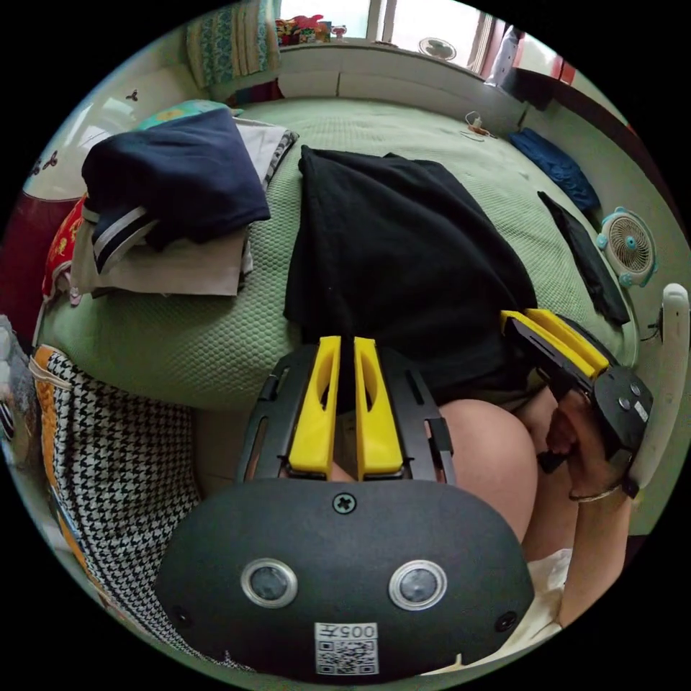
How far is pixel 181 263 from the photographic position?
0.161 metres

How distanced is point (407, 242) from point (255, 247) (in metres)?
0.193

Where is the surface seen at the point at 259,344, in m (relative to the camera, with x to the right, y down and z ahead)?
(-0.094, -0.007, 0.199)

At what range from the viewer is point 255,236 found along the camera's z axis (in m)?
0.225

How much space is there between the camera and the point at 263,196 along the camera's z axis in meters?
0.182

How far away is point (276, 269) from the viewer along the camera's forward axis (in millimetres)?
220

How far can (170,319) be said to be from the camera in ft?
0.623

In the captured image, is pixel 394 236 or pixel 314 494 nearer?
pixel 314 494

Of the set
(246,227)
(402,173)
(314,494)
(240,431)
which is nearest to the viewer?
(314,494)

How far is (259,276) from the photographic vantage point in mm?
219

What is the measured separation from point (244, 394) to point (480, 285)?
1.002 feet

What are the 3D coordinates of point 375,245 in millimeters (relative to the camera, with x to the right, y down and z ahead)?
(31, -122, 213)

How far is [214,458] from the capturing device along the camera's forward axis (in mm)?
561

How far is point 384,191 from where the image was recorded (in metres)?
0.227

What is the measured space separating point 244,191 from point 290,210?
88mm

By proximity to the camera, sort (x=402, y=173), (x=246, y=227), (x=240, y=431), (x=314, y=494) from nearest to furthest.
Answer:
1. (x=314, y=494)
2. (x=246, y=227)
3. (x=402, y=173)
4. (x=240, y=431)

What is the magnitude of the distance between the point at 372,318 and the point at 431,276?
86mm

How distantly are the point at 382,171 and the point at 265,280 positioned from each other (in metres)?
0.238

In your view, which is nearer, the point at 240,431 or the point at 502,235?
the point at 502,235

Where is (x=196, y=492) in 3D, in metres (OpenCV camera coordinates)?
(-0.529, 0.493, 0.473)

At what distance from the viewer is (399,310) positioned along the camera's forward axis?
21.0 centimetres

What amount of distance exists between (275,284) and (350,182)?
18.0 cm

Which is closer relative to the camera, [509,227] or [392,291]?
[392,291]
